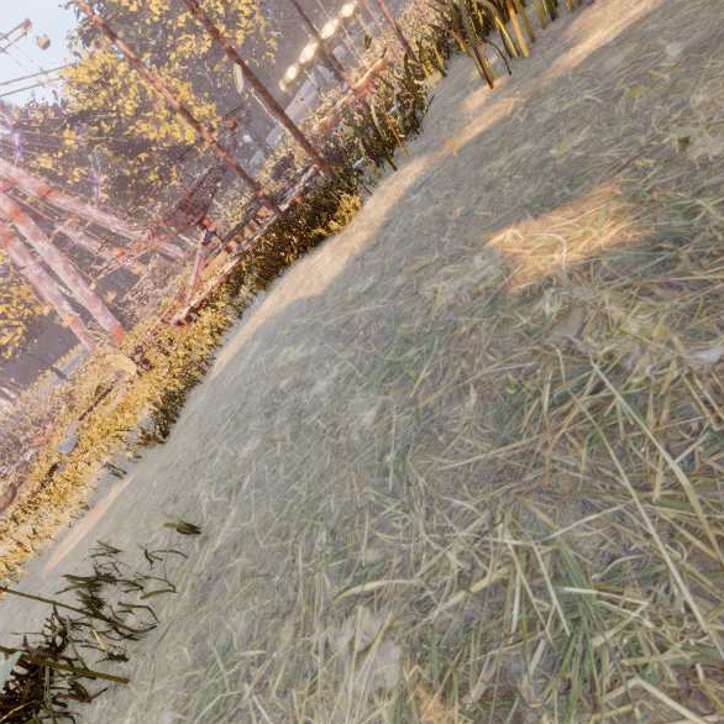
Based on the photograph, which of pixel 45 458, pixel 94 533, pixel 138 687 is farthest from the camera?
pixel 45 458

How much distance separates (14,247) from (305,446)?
60130 millimetres

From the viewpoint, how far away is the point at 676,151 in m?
2.21

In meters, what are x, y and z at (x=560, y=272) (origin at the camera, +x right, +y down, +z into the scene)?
(1.11, -0.50, 2.20)

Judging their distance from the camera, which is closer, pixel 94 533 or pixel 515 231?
pixel 515 231

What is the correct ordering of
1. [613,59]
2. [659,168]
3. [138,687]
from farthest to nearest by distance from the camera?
1. [613,59]
2. [138,687]
3. [659,168]

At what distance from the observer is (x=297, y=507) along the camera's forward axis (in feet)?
8.07

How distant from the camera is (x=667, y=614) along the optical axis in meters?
1.01

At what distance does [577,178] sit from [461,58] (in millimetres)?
9194

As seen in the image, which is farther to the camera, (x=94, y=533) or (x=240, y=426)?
(x=94, y=533)

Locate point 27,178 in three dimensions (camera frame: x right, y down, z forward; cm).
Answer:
(-3573, -1960, 4421)

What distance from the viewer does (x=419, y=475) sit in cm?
193

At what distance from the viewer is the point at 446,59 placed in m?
10.3

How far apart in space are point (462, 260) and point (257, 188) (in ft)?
25.8

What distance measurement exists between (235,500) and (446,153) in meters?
5.13

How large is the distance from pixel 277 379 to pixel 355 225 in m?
3.15

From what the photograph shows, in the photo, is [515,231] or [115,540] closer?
[515,231]

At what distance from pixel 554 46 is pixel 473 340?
5.55 metres

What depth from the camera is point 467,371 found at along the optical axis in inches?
86.2

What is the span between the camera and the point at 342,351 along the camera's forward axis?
11.7 feet

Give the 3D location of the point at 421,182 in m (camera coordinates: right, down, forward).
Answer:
(0.82, -2.44, 5.44)

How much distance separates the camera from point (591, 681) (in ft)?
3.37

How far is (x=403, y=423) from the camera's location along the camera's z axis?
7.48 feet
